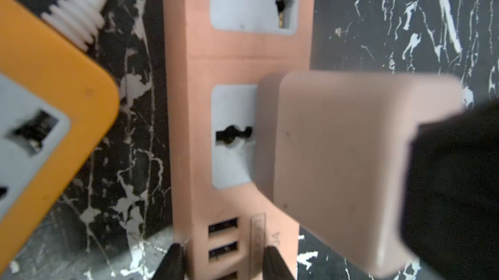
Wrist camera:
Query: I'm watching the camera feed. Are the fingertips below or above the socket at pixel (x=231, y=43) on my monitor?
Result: Below.
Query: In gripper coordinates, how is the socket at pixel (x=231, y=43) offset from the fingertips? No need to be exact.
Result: 0.00 m right, 0.08 m up, 0.01 m forward.
